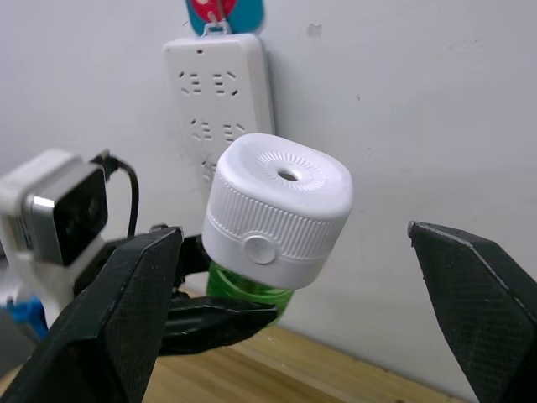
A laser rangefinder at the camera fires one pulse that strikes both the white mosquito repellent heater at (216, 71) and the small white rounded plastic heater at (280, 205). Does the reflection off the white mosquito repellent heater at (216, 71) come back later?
Yes
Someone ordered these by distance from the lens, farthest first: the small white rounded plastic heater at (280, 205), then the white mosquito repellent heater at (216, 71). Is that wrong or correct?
Wrong
